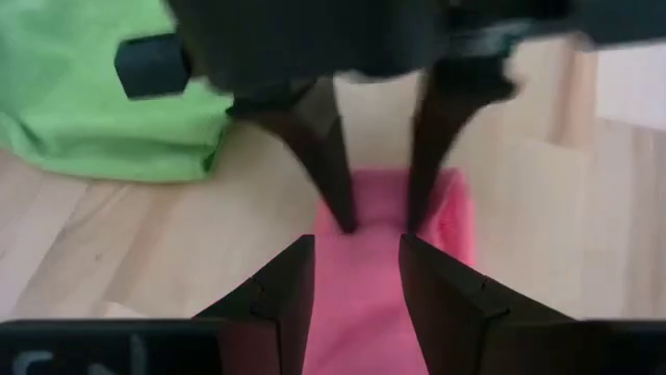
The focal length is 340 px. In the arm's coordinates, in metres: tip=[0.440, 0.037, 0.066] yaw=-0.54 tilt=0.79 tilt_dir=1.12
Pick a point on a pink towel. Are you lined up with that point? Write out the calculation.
Pink towel: at (390, 281)
Where the gripper would land if lowered straight down: (363, 281)
Error right in the image: about 0.013 m
Error up in the image: about 0.000 m
Image right, in the arm's axes = (cos(yaw), sin(yaw)) = (cos(-0.54), sin(-0.54)) = (0.858, -0.514)
Image up, in the arm's axes = (-sin(yaw), cos(yaw)) = (0.514, 0.858)
Move = error right * image right + error up * image up = 0.013 * (0.858, -0.514) + 0.000 * (0.514, 0.858) = (0.011, -0.007) m
Goal = tip + move = (0.440, 0.037) + (0.011, -0.007) = (0.451, 0.030) m
Length of the move = sqrt(0.011^2 + (-0.007)^2) = 0.013 m
Lined up (within 0.02 m)? 0.013 < 0.02, so yes
